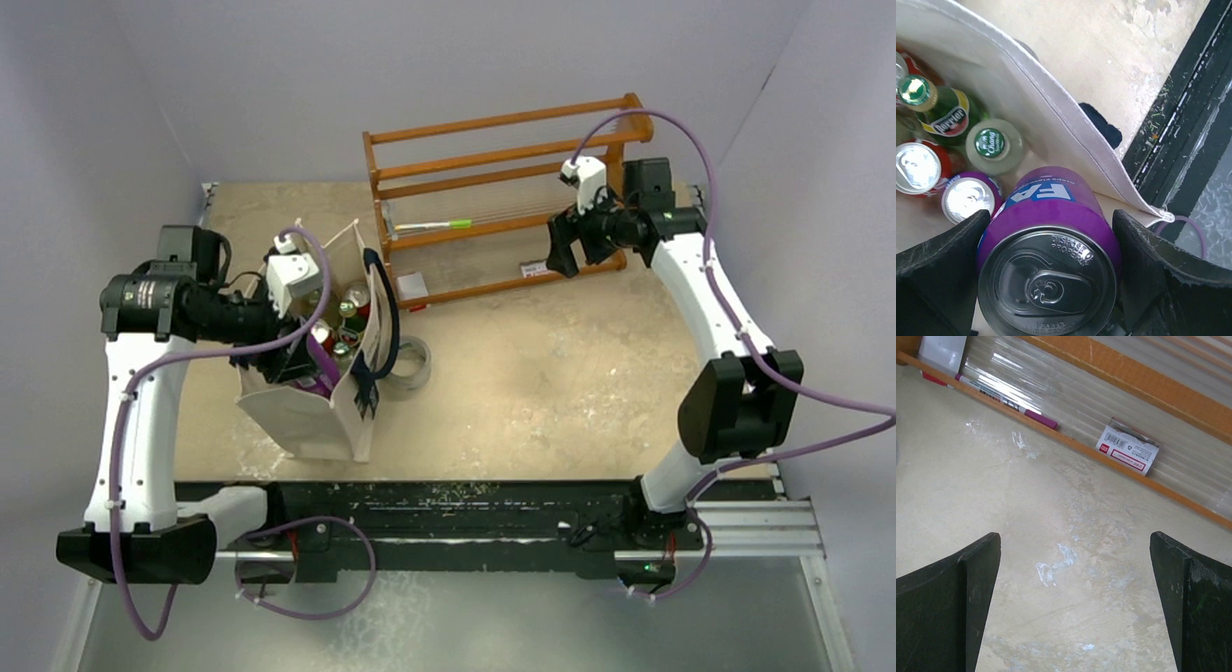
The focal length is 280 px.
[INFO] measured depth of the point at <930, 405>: 36.8 cm
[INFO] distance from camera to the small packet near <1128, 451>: 32.3 cm
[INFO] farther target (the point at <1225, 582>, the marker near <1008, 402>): The marker near <1008, 402>
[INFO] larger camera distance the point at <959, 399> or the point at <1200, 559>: The point at <959, 399>
